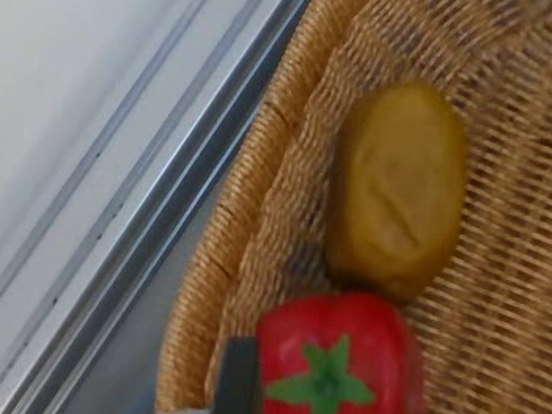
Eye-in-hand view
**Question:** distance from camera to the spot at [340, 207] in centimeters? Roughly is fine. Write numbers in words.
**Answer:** Thirty-eight centimetres

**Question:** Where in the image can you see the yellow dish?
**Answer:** Not visible

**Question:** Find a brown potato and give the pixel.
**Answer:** [397, 189]

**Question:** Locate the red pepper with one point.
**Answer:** [340, 386]

